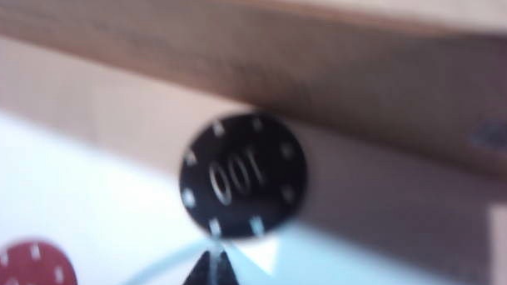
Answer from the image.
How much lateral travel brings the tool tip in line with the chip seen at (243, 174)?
6 millimetres right
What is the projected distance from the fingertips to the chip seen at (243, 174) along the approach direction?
approx. 21 millimetres
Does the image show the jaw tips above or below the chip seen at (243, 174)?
below
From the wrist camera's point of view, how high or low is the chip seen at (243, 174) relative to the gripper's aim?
7 millimetres up
